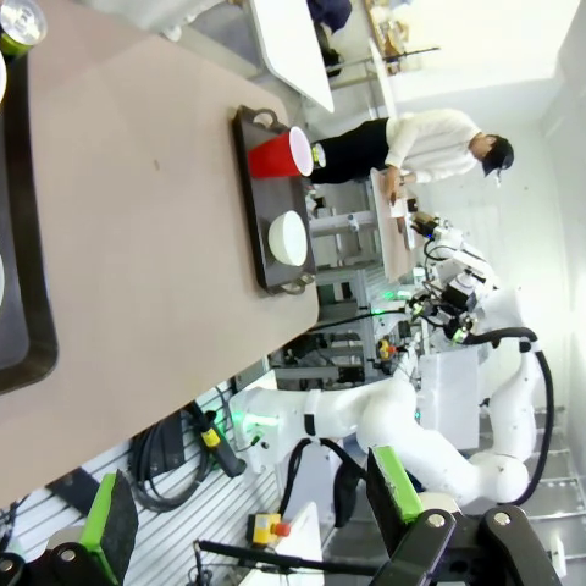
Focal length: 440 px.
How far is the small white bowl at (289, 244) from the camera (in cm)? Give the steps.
Physical size ≈ 10.6 cm
Edge pixels: (288, 211), (288, 264)
Size in the image = 264 - 211 = 53 px
Depth = focal length * physical size / size in the image = 440 * 10.6 / 53 = 88.0 cm
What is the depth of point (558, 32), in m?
2.886
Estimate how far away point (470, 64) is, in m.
3.481
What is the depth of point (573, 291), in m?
3.757
